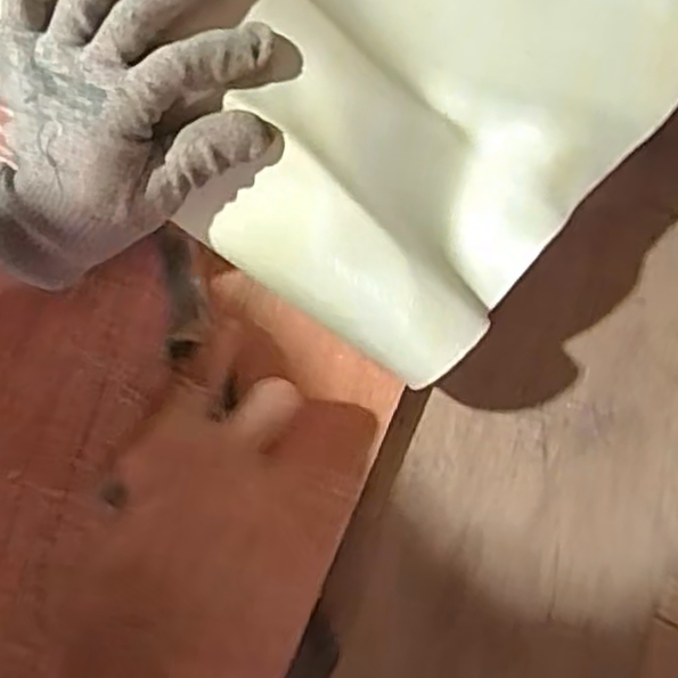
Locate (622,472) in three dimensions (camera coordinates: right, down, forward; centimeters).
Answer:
(14.9, 6.7, 43.7)

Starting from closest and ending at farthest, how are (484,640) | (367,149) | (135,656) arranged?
(135,656) → (367,149) → (484,640)

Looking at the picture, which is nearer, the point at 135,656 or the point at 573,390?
the point at 135,656

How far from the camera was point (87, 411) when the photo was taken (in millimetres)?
421

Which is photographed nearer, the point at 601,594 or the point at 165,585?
the point at 165,585

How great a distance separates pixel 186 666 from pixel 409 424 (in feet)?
0.56

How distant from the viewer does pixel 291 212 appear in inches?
14.83

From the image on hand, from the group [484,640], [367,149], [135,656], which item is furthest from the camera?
[484,640]

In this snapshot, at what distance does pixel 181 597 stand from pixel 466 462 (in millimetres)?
172

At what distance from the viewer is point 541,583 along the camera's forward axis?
1.413 ft

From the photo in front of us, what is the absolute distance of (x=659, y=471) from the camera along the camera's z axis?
0.44m

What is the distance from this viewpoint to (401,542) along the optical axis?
43.5cm

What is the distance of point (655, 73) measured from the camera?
388 millimetres

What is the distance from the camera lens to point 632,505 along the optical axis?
435 millimetres

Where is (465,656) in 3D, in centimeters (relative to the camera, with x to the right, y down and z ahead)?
(6.3, 15.6, 42.9)

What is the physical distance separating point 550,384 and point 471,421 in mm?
48

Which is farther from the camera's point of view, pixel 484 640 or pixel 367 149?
pixel 484 640

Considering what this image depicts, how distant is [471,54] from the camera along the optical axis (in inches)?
15.72

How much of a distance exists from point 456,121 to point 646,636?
274 mm

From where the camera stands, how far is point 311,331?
429 millimetres

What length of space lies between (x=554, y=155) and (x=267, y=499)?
21.1 cm

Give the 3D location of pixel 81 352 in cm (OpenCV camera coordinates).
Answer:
(-13.6, 0.5, 42.3)

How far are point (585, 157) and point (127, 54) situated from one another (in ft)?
0.73
